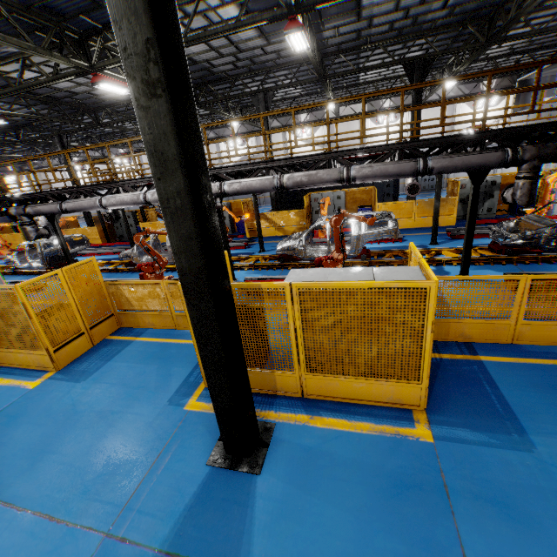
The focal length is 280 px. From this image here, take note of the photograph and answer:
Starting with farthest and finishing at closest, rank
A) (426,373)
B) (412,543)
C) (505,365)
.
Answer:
(505,365) > (426,373) > (412,543)

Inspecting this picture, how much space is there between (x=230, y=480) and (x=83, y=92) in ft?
67.0

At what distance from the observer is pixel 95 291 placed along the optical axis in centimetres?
771

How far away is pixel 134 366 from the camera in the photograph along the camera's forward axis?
21.4 feet

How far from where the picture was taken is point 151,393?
18.4 feet

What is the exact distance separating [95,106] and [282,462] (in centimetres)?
2366

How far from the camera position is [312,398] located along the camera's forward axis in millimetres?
4996

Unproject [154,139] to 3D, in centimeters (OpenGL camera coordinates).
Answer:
(-116, 130, -261)

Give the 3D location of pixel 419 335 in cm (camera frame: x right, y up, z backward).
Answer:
(205, -83, -406)

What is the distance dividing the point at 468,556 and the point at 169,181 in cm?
483

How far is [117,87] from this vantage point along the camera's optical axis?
11.1 m

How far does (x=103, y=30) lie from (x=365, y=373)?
534 inches

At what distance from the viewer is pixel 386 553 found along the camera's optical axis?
2.93 metres

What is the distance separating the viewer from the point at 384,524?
3.17m

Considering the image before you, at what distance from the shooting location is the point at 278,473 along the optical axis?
383 centimetres

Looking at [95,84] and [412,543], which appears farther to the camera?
[95,84]

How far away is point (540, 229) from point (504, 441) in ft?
26.5

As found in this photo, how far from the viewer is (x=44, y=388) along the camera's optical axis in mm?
6152

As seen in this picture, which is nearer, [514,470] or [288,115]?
[514,470]

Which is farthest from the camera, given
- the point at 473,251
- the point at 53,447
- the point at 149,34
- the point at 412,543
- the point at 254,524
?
the point at 473,251

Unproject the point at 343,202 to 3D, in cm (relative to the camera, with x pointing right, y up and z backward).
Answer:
(400, 470, -1719)

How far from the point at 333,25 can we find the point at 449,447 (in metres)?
15.1

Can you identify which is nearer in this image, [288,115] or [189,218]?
[189,218]
